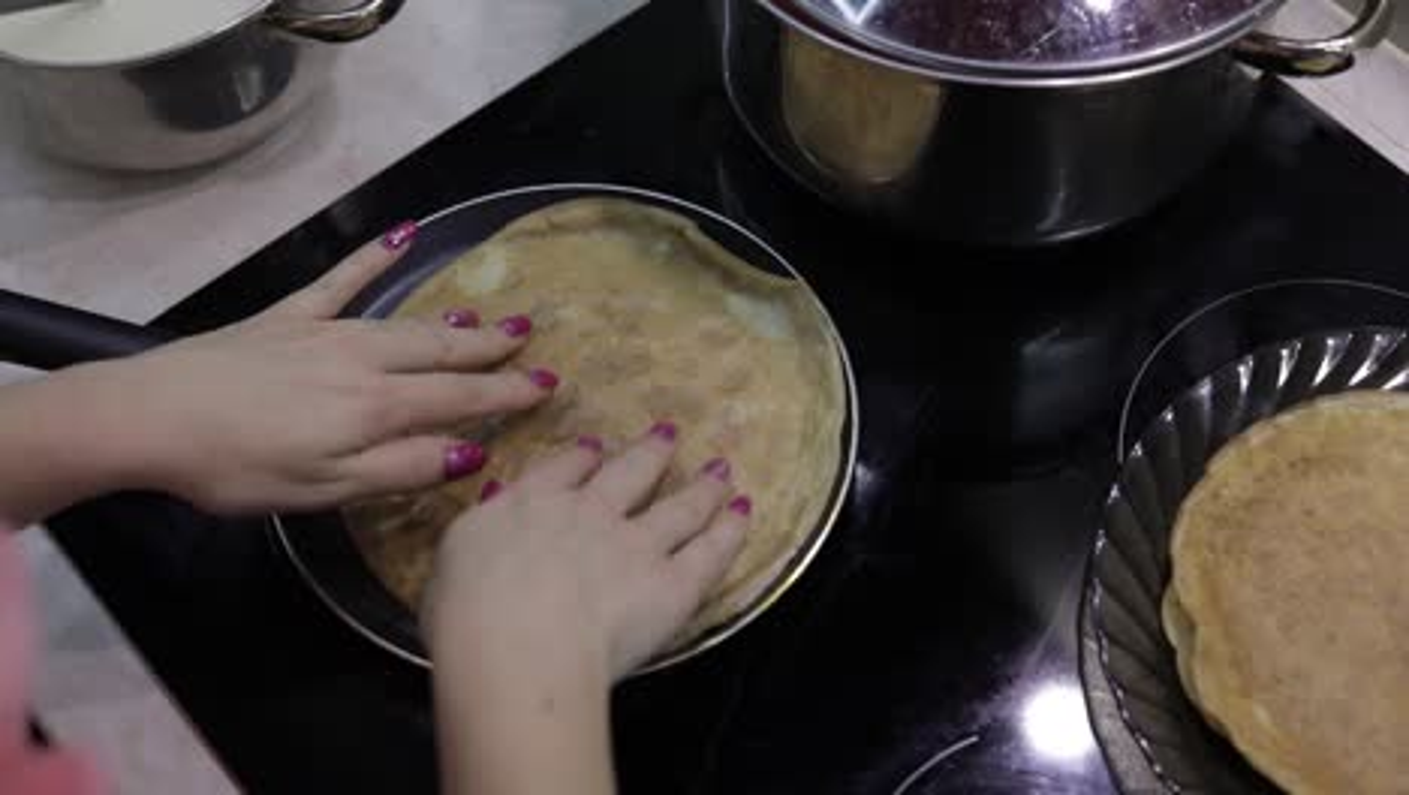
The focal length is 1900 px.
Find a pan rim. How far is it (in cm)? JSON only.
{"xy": [805, 543], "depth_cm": 81.8}
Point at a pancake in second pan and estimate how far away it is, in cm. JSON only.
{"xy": [636, 374], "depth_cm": 86.1}
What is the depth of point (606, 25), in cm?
103.6
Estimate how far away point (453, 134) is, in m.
0.978
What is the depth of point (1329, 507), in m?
0.800
